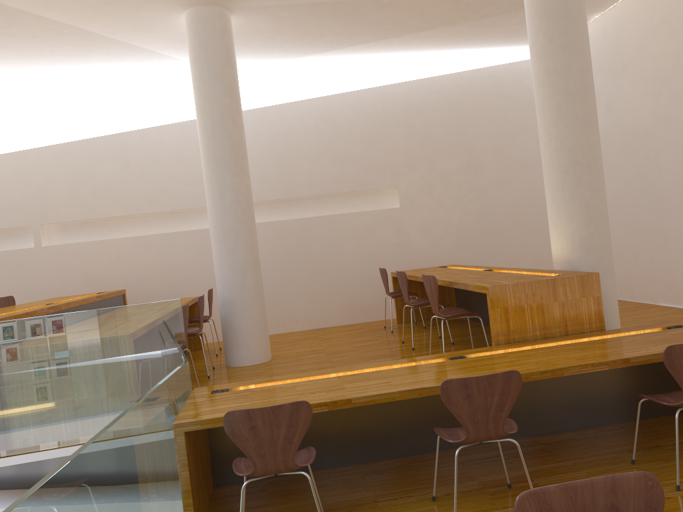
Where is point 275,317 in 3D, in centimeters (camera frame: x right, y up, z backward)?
(-82, -76, -727)

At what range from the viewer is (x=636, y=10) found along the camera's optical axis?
233 inches

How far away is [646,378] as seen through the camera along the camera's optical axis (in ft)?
12.6

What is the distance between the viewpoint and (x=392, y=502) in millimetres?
3062

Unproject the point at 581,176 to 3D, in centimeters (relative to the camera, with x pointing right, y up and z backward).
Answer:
(175, 58, -431)

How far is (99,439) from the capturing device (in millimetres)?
2114

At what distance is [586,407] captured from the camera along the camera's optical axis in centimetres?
381

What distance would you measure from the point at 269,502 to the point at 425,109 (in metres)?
5.50

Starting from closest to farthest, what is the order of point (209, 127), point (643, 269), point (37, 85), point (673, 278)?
point (209, 127) < point (673, 278) < point (643, 269) < point (37, 85)

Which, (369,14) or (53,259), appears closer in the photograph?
(369,14)

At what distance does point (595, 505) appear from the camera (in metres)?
1.48

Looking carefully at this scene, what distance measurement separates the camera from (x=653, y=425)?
3.73 meters

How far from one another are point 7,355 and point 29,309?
129 centimetres

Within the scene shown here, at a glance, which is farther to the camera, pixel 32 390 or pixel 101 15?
pixel 101 15

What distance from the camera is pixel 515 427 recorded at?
2807 mm

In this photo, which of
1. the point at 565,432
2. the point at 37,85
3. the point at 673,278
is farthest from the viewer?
the point at 37,85

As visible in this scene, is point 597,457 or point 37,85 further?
point 37,85

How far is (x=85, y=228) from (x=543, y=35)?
18.3ft

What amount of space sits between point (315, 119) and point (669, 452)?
5351 millimetres

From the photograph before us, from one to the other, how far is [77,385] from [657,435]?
3.46 meters

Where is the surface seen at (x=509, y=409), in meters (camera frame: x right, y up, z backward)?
(0.77, -0.71, -2.72)

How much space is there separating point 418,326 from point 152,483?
4.27m

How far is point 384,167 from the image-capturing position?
7417 millimetres
